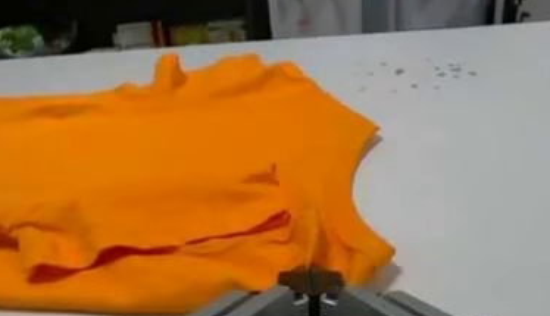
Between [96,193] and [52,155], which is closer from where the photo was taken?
[96,193]

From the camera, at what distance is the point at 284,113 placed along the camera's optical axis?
1.364 feet

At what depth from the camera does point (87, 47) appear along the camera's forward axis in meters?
2.10

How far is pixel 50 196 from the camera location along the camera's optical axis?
0.34m

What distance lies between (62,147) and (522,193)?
0.35 metres

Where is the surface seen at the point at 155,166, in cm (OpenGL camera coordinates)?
(-8.8, -0.7, -35.8)

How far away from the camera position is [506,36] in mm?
551

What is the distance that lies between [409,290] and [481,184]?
106 mm

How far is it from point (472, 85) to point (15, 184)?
38.7 centimetres

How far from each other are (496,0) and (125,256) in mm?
1550

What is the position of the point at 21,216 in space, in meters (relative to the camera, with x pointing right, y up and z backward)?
(-0.159, -0.037, -0.303)

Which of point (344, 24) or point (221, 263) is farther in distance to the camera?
point (344, 24)

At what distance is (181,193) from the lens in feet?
1.04

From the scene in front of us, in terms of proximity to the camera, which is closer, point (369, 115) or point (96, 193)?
point (96, 193)

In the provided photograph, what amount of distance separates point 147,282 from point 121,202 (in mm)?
93

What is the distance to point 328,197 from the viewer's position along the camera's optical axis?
0.962ft

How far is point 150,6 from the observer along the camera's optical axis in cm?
198.6

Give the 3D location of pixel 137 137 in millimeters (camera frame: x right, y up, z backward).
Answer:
(-116, 17, -408)

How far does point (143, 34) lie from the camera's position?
1.93 meters

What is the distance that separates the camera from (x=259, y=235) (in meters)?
0.27

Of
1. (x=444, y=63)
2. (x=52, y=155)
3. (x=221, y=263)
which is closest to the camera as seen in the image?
(x=221, y=263)

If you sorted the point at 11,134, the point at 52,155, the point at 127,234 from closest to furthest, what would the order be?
the point at 127,234 → the point at 52,155 → the point at 11,134

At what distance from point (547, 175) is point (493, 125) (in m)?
0.07
